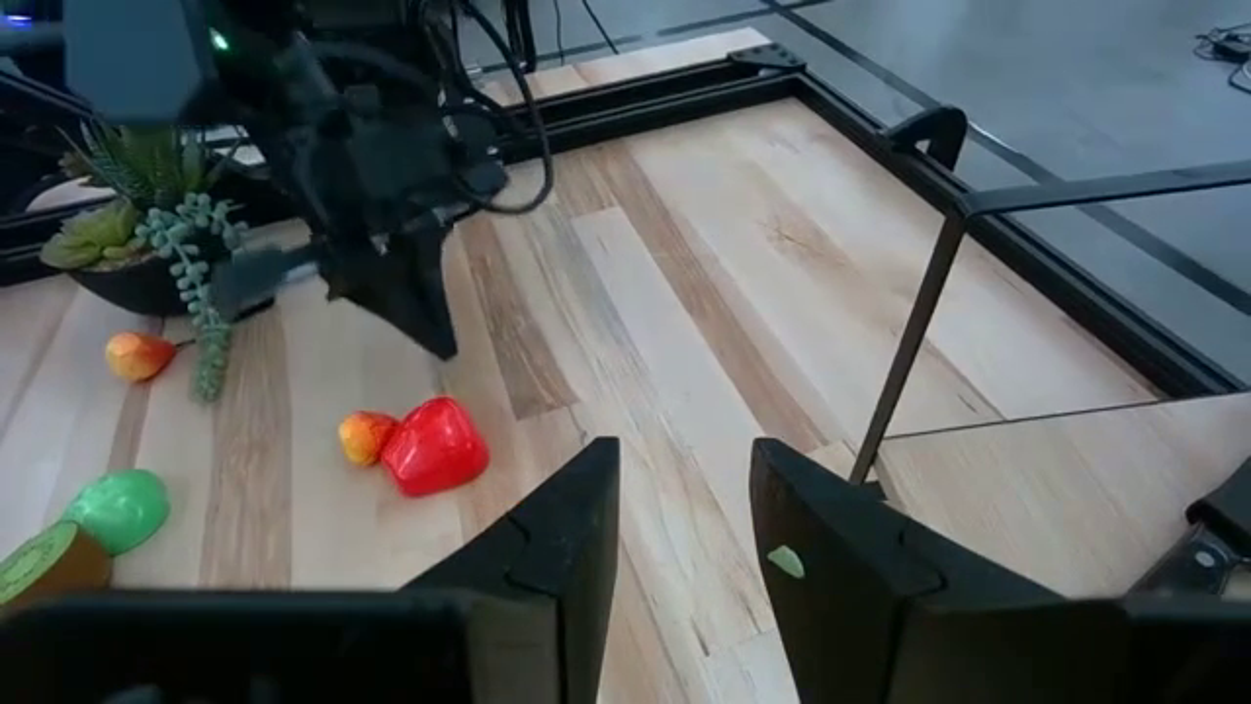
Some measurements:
required jaw opening for the glossy red fruit at x=436, y=456 = 50 mm
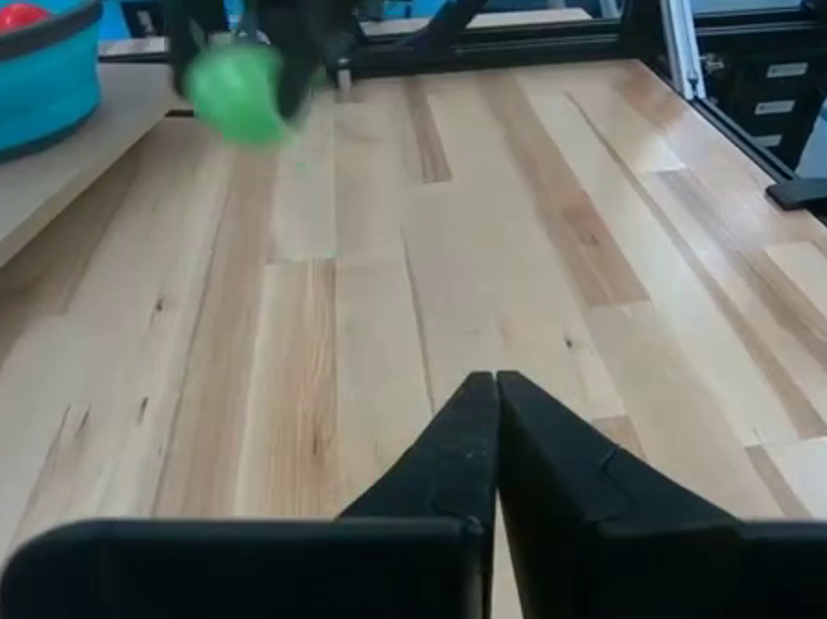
required jaw opening for the tiny bright green toy fruit = 36 mm
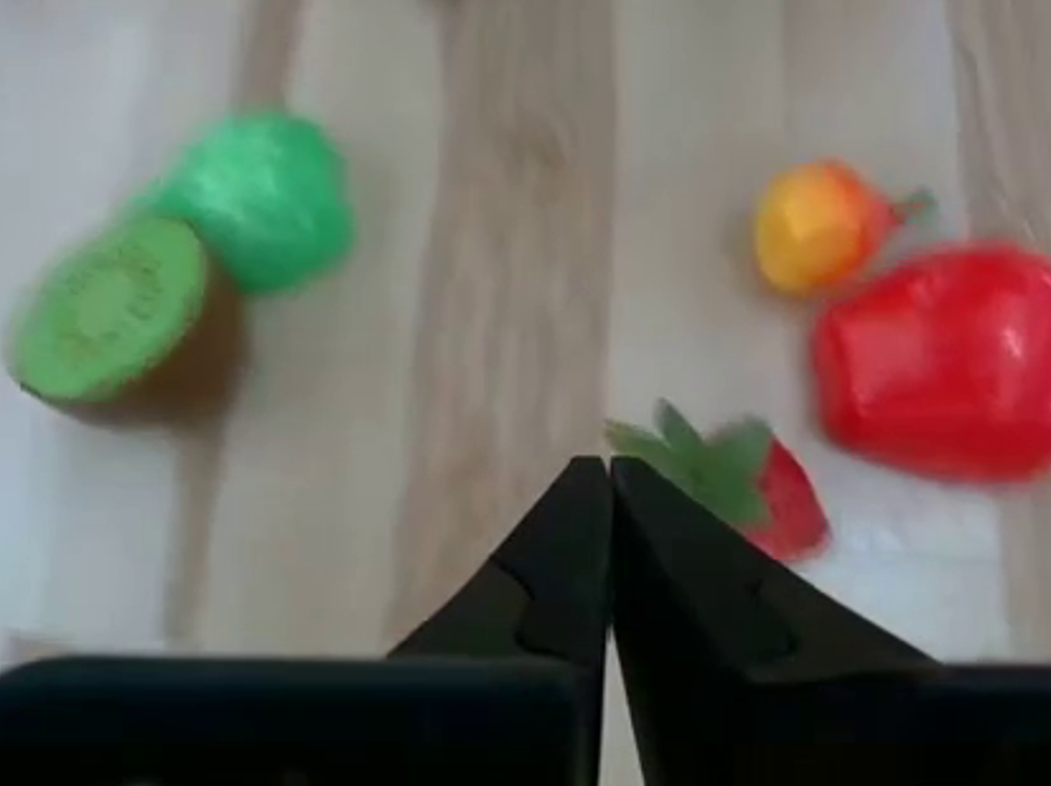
required jaw opening for the brown-and-green halved fruit at x=131, y=324 = 49 mm
